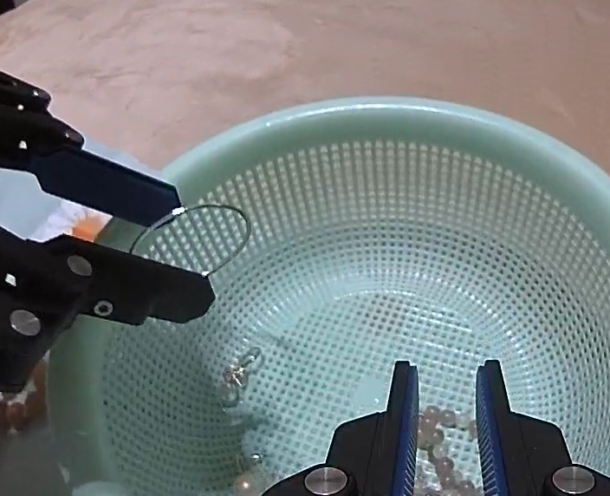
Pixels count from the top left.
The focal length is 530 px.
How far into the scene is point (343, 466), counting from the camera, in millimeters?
85
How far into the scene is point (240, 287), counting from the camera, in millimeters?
250
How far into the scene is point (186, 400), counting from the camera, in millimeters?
218
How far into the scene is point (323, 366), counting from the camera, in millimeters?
229
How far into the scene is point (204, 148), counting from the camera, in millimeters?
222
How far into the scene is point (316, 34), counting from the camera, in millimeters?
456
